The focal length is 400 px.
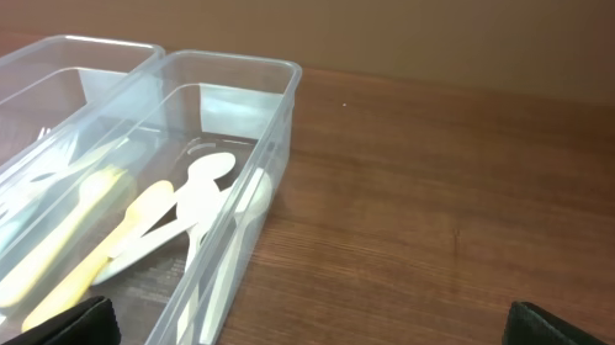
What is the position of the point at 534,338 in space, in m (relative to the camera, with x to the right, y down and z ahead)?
(0.048, 0.035, 0.083)

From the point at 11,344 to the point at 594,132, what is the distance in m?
0.604

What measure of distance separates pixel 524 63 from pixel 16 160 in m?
0.607

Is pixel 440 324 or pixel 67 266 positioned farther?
pixel 67 266

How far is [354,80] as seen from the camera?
1.925 ft

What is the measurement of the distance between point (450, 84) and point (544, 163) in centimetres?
19.5

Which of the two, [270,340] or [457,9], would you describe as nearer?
[270,340]

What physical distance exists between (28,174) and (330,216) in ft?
0.920

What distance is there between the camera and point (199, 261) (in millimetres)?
192

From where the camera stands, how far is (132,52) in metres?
0.404

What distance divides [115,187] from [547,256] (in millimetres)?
383

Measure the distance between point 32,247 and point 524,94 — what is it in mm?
610

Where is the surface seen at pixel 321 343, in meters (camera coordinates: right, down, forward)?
(0.009, 0.112, 0.262)

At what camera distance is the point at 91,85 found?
43.2 cm

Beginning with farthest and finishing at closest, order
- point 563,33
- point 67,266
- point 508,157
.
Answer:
point 563,33 → point 508,157 → point 67,266

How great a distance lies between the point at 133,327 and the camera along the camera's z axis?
26.3 cm

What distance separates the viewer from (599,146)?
473 millimetres

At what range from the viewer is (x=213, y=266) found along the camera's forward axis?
0.704 feet

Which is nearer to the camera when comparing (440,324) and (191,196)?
(440,324)

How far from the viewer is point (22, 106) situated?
38.0 centimetres

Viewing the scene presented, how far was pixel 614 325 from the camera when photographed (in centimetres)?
28.1

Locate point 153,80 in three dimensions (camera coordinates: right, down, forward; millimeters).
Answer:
(-143, -85, 371)

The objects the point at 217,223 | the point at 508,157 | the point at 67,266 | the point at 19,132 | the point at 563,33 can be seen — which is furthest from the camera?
the point at 563,33
